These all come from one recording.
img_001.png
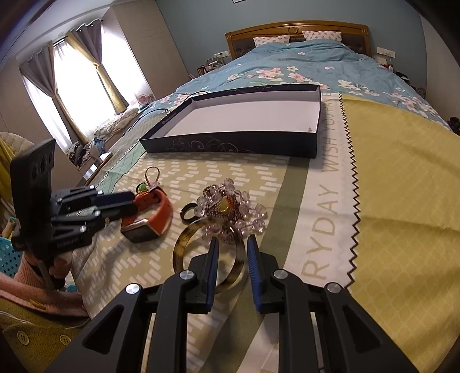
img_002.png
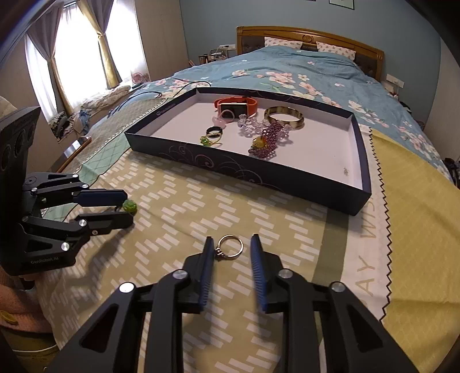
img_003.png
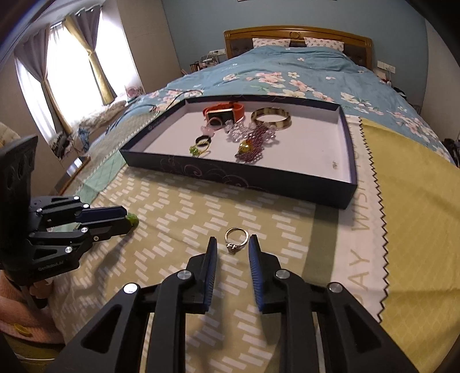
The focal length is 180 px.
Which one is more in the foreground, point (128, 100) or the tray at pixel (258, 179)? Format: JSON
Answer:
{"answer": "tray at pixel (258, 179)"}
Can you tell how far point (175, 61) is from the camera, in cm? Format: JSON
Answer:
{"answer_cm": 209.8}
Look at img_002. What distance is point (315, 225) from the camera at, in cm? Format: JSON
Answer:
{"answer_cm": 13.3}
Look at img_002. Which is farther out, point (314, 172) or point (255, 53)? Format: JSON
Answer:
{"answer": "point (255, 53)"}
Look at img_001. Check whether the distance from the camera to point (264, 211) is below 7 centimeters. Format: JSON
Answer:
{"answer": false}
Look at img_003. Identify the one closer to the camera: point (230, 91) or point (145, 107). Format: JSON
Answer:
{"answer": "point (230, 91)"}
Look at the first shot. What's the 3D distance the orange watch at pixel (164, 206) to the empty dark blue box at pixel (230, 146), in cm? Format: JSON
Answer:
{"answer_cm": 10.8}
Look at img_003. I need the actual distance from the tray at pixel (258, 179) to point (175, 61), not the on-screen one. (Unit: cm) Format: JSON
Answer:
{"answer_cm": 307.0}
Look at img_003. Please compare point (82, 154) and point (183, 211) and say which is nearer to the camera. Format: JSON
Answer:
{"answer": "point (183, 211)"}
